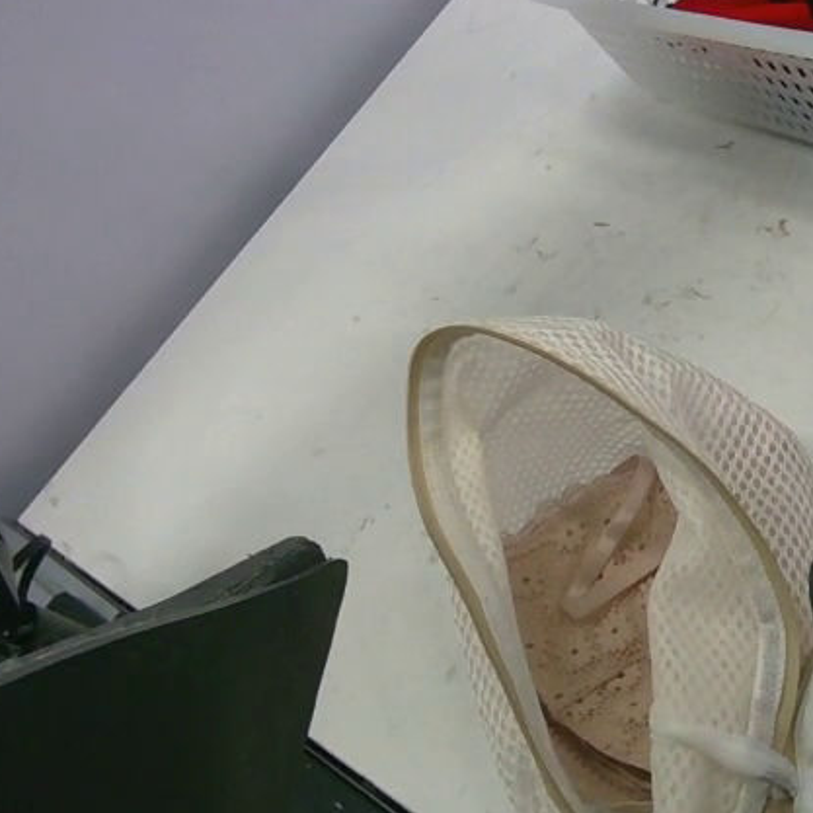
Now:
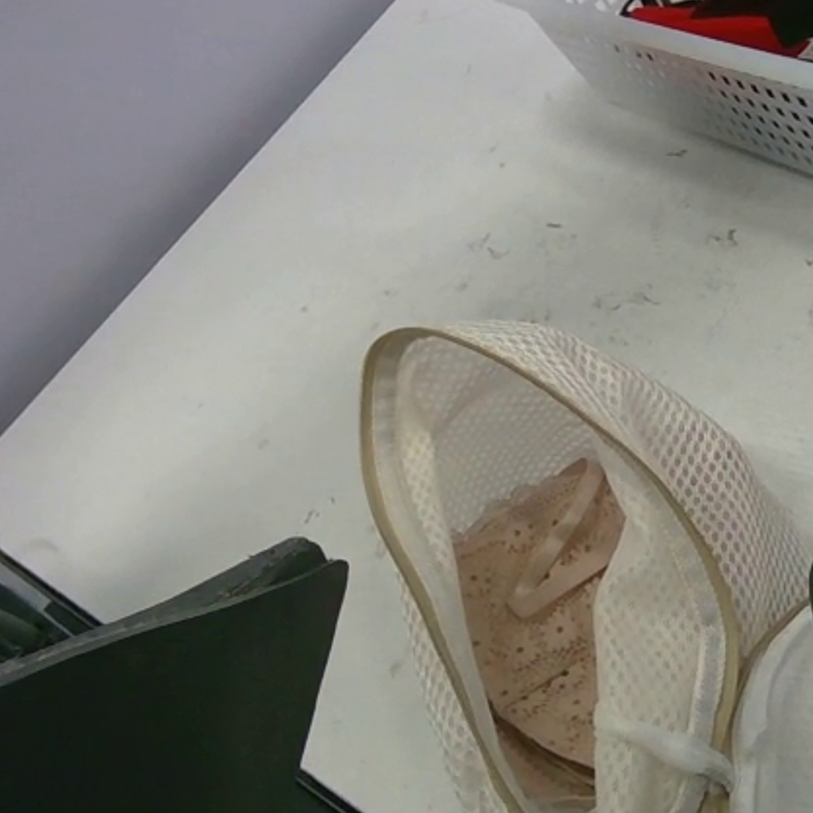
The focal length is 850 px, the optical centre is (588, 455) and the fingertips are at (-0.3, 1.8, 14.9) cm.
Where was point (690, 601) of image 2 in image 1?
[747, 598]
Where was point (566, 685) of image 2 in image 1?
[622, 687]
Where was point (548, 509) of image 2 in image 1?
[600, 508]
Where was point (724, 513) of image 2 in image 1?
[780, 507]
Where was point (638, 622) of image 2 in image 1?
[693, 621]
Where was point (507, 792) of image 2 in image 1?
[561, 796]
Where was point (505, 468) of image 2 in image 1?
[556, 468]
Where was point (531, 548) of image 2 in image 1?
[583, 549]
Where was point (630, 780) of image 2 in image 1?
[688, 784]
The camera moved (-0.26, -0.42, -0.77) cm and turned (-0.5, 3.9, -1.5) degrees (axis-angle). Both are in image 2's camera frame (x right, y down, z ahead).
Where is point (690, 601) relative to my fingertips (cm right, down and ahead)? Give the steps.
Match in image 1: (747, 598)
Lens distortion: small
With the camera's turn undone = (747, 598) rotated by (0.5, -3.9, 1.5) degrees = (684, 592)
Disparity in y = 592 − 601 = -9 px, too small to triangulate
Estimated depth ≈ 27.7 cm
Right of the camera = (x − centre x) × depth / focal length = (690 − 588) × 27.7 / 850 = 3.3 cm
Down from the camera = (y − centre y) × depth / focal length = (601 − 455) × 27.7 / 850 = 4.8 cm
From the fingertips = (right, down, depth) − fingertips = (3.3, 4.8, 27.7) − (-0.3, 1.8, 14.9) = (3.6, 3.0, 12.8) cm
Between the fingers? no
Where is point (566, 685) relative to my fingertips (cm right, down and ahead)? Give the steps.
Match in image 1: (622, 687)
Lens distortion: small
With the camera's turn undone = (622, 687) rotated by (0.5, -3.9, 1.5) degrees = (558, 679)
Disparity in x = 558 − 566 = -8 px, too small to triangulate
Estimated depth ≈ 32.6 cm
Right of the camera = (x − centre x) × depth / focal length = (566 − 588) × 32.6 / 850 = -0.8 cm
Down from the camera = (y − centre y) × depth / focal length = (685 − 455) × 32.6 / 850 = 8.8 cm
From the fingertips = (right, down, depth) − fingertips = (-0.8, 8.8, 32.6) − (-0.3, 1.8, 14.9) = (-0.5, 7.0, 17.7) cm
Between the fingers? no
